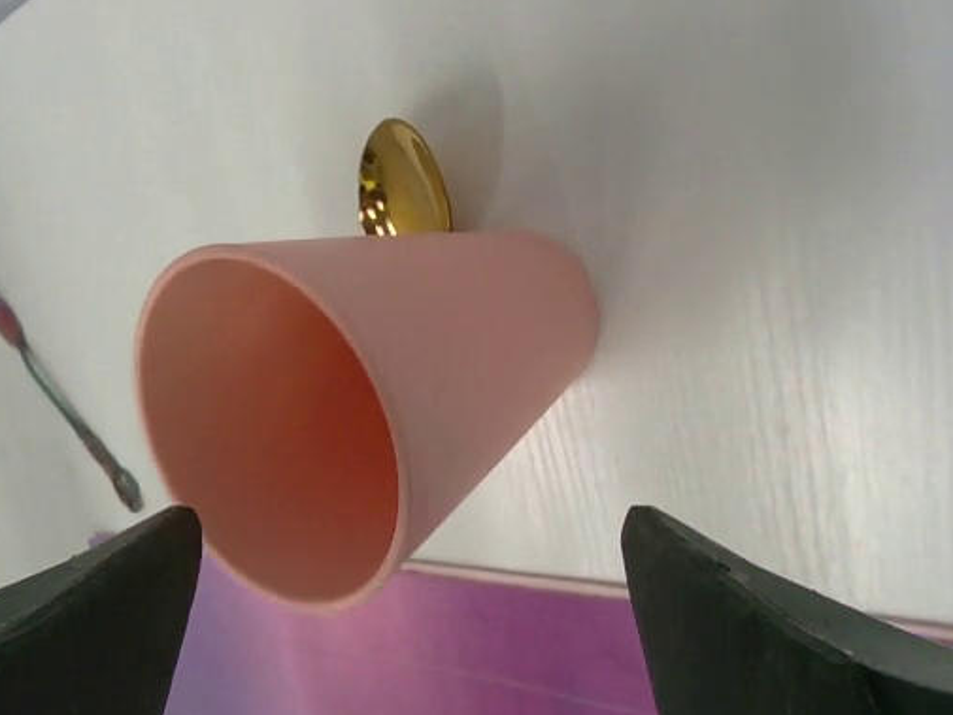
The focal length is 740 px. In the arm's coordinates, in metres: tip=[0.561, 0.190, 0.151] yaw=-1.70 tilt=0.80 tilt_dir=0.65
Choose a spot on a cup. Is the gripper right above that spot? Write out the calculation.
Cup: pixel (363, 410)
Spot straight below the gripper: (423, 505)
Gap right in the picture ≈ -0.063 m
Gap up in the picture ≈ -0.009 m (measured in the arm's xy plane; from this camera angle, the point appears above the landing spot)
Picture right, in the arm's axes = (cos(yaw), sin(yaw)) = (cos(-1.70), sin(-1.70)) = (-0.129, -0.992)
Picture up, in the arm's axes = (-sin(yaw), cos(yaw)) = (0.992, -0.129)
Move = gap right · picture right + gap up · picture up = -0.063 · (-0.129, -0.992) + (-0.009) · (0.992, -0.129) = (-0.001, 0.064) m
Target = tip + move = (0.561, 0.190) + (-0.001, 0.064) = (0.560, 0.254) m
Distance to move = √((-0.001)² + 0.064²) = 0.064 m
Lined up (within 0.02 m)? 0.064 ≥ 0.02, so no
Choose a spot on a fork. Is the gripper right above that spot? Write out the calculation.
Fork: pixel (34, 380)
Spot straight below the gripper: (423, 505)
Gap right in the picture ≈ -0.403 m
Gap up in the picture ≈ -0.077 m (measured in the arm's xy plane; from this camera angle, the point appears above the landing spot)
Picture right, in the arm's axes = (cos(yaw), sin(yaw)) = (cos(-1.70), sin(-1.70)) = (-0.129, -0.992)
Picture up, in the arm's axes = (-sin(yaw), cos(yaw)) = (0.992, -0.129)
Move = gap right · picture right + gap up · picture up = -0.403 · (-0.129, -0.992) + (-0.077) · (0.992, -0.129) = (-0.024, 0.410) m
Target = tip + move = (0.561, 0.190) + (-0.024, 0.410) = (0.537, 0.600) m
Distance to move = √((-0.024)² + 0.410²) = 0.411 m
Lined up (within 0.02 m)? 0.411 ≥ 0.02, so no
